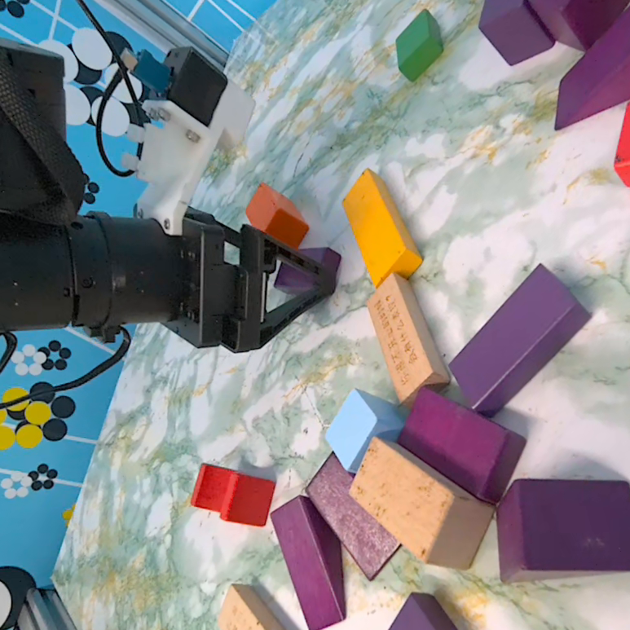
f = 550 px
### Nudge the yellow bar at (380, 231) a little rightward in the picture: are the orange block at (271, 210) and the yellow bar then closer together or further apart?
Further apart.

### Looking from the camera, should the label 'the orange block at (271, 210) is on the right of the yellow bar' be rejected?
Yes.

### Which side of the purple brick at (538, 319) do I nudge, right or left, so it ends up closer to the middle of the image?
Right.

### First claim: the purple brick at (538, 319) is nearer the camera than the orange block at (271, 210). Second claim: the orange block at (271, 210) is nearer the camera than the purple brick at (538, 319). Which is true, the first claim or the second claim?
The first claim.

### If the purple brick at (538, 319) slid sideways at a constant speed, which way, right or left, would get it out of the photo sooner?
Right.

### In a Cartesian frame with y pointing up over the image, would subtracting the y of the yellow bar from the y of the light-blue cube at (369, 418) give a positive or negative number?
Negative.

